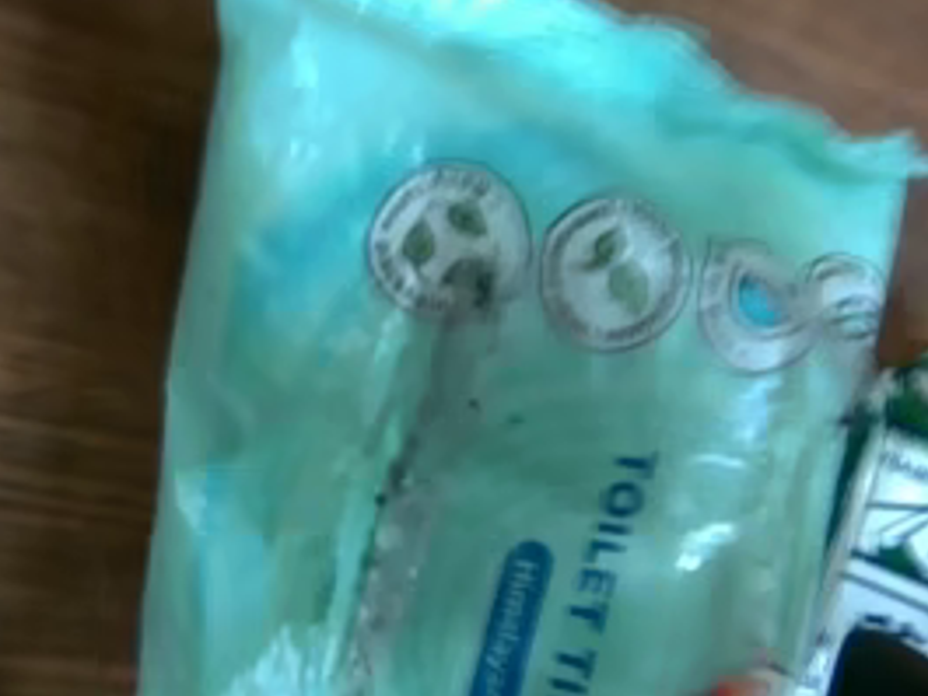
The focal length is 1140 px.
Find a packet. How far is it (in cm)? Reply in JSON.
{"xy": [541, 257], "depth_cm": 10.3}
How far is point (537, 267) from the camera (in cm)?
10.3
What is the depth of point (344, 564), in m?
0.105
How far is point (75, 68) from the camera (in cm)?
11.2
